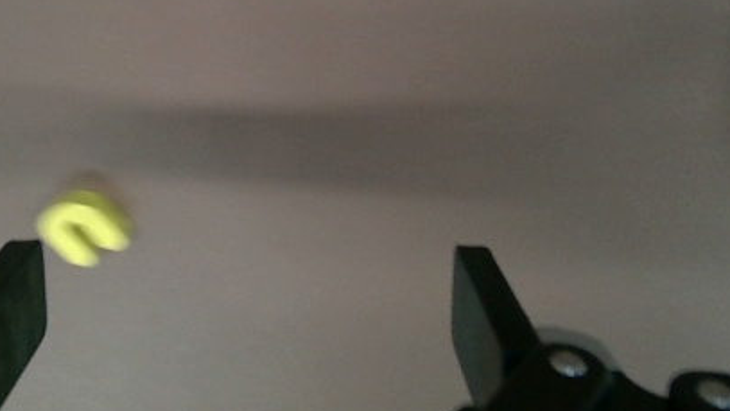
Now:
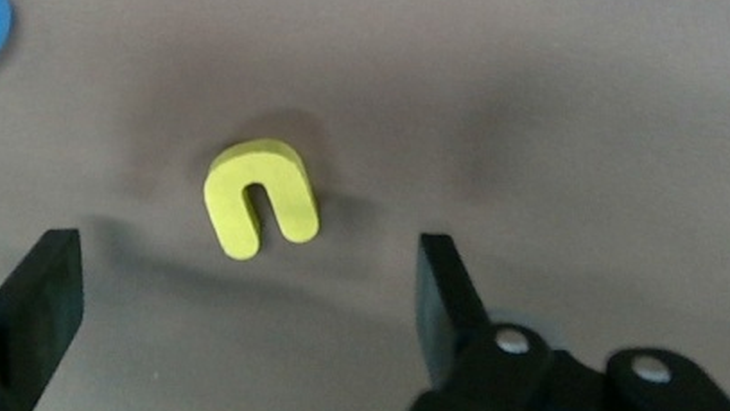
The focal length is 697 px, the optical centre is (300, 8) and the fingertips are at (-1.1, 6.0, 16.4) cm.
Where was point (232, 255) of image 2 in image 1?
[84, 265]
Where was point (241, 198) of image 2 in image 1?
[73, 232]
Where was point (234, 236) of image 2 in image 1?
[79, 254]
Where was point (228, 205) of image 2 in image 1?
[64, 240]
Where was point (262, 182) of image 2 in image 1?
[78, 223]
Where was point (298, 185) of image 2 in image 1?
[103, 219]
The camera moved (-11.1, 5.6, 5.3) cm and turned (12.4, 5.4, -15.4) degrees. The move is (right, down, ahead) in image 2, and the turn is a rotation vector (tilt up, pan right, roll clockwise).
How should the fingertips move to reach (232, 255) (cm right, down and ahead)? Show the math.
Same point in image 1: (84, 265)
Lens distortion: small
Without the rotation = (84, 265) rotated by (-12.4, -5.4, 15.4) degrees = (-110, 378)
Shift in x = -110 − 232 = -342 px
Pixels from centre = -110 − 300 = -410 px
Depth = (focal length × move right − pixels from centre × move ahead) / shift = (697 × (-11.1) − (-410) × 5.3) / (-342) = (-7736.7 − (-2173)) / (-342) = -5563.7 / (-342) = 16.3 cm
Right of the camera = (x − centre x) × depth / focal length = (232 − 300) × 16.3 / 697 = -1.6 cm
Down from the camera = (y − centre y) × depth / focal length = (255 − 8) × 16.3 / 697 = 5.8 cm
Offset = (right, down, depth) − fingertips = (-1.6, 5.8, 16.3) − (-1.1, 6.0, 16.4) = (-0.5, -0.2, -0.1) cm
Between the fingers? yes
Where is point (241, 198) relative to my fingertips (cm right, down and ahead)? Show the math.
Same point in image 1: (73, 232)
Lens distortion: small
Without the rotation = (73, 232) rotated by (-12.4, -5.4, 15.4) degrees = (-108, 335)
Shift in x = -108 − 241 = -349 px
Pixels from centre = -108 − 300 = -408 px
Depth = (focal length × move right − pixels from centre × move ahead) / shift = (697 × (-11.1) − (-408) × 5.3) / (-349) = (-7736.7 − (-2162.4)) / (-349) = -5574.3 / (-349) = 16.0 cm
Right of the camera = (x − centre x) × depth / focal length = (241 − 300) × 16.0 / 697 = -1.4 cm
Down from the camera = (y − centre y) × depth / focal length = (198 − 8) × 16.0 / 697 = 4.4 cm
Offset = (right, down, depth) − fingertips = (-1.4, 4.4, 16.0) − (-1.1, 6.0, 16.4) = (-0.3, -1.6, -0.4) cm
Between the fingers? maybe
